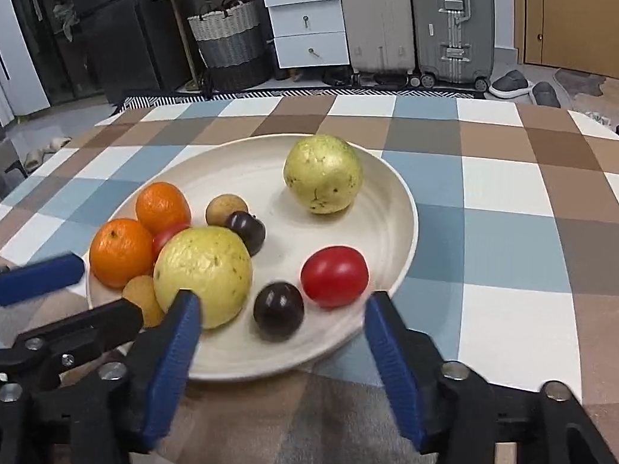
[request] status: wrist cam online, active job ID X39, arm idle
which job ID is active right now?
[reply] The active job ID is X39.
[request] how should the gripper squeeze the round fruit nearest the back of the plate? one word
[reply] Gently
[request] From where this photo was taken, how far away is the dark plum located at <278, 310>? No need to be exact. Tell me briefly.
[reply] The dark plum located at <278, 310> sits about 16 cm away.
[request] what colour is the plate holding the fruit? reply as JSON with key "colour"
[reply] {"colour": "white"}
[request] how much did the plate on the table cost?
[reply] Can't tell the plate's price from a photo.
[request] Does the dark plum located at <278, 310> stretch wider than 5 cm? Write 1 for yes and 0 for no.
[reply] 0
